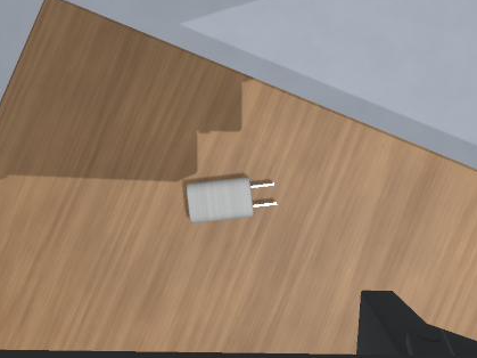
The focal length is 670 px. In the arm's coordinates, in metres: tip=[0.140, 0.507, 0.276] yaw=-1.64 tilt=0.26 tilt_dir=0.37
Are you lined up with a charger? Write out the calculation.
Charger: pixel (222, 200)
Going straight down, the gripper lands at: (222, 214)
Gap right in the picture: about 0.000 m
Gap up in the picture: about 0.009 m
Picture right, in the arm's axes = (cos(yaw), sin(yaw)) = (cos(-1.64), sin(-1.64)) = (-0.069, -0.998)
Picture up, in the arm's axes = (-sin(yaw), cos(yaw)) = (0.998, -0.069)
Move = gap right * picture right + gap up * picture up = 0.000 * (-0.069, -0.998) + 0.009 * (0.998, -0.069) = (0.009, -0.001) m
Goal = tip + move = (0.140, 0.507) + (0.009, -0.001) = (0.149, 0.506) m
Distance to move = sqrt(0.009^2 + (-0.001)^2) = 0.009 m
Lined up (within 0.02 m)? 0.009 < 0.02, so yes
